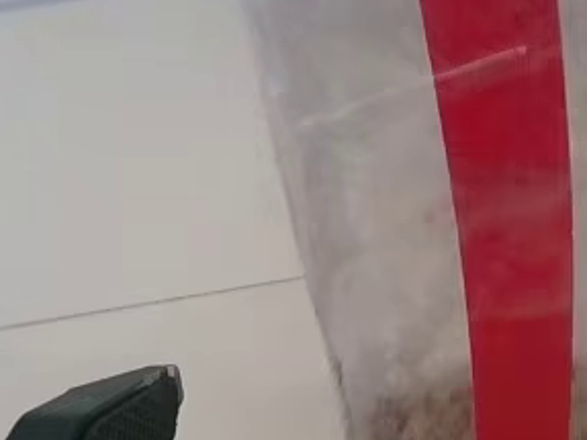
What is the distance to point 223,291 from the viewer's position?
260 mm

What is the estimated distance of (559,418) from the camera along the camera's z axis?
112 millimetres

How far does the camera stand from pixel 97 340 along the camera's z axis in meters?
0.253

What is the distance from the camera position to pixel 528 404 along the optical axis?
104mm
